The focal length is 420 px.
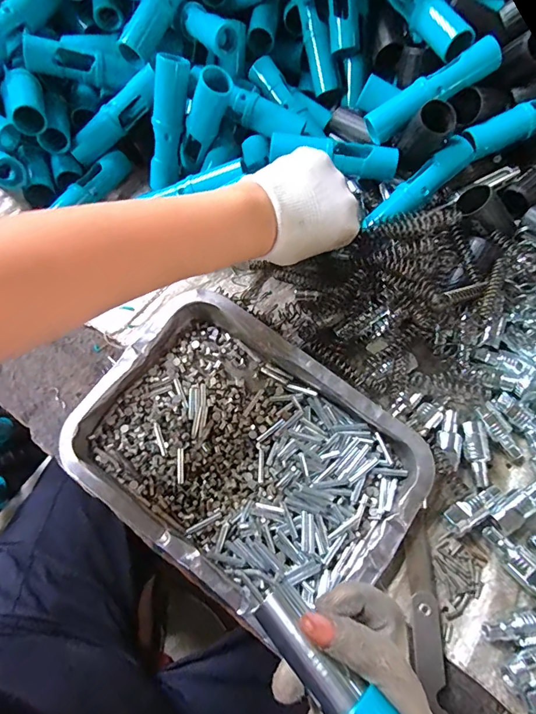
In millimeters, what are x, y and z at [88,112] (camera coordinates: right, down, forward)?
(-187, -254, 436)

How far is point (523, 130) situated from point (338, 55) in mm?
201

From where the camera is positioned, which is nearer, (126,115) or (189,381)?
(189,381)

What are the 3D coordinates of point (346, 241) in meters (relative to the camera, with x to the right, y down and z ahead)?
(0.067, -0.098, 0.356)

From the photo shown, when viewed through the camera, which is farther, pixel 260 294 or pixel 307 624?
pixel 260 294

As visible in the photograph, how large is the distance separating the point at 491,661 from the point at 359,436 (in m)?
0.18

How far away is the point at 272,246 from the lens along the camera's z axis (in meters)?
0.32

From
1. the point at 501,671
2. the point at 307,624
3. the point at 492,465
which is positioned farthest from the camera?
the point at 492,465

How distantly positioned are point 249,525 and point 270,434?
72 millimetres

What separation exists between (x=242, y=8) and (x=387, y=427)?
0.46 m

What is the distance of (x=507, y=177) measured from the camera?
41.3 cm

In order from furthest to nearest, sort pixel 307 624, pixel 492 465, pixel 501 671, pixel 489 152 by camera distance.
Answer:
pixel 489 152, pixel 492 465, pixel 501 671, pixel 307 624

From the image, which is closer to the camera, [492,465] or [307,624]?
[307,624]

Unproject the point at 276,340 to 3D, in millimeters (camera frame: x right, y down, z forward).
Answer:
(7, -14, 356)

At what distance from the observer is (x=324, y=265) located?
16.93 inches

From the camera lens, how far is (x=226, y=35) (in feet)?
1.32

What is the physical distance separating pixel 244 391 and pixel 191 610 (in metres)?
0.64

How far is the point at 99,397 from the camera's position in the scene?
339 mm

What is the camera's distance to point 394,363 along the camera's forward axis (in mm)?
366

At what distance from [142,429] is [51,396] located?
9.3cm

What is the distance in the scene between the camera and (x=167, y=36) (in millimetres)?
431

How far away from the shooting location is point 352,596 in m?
0.22

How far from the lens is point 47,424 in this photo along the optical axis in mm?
361
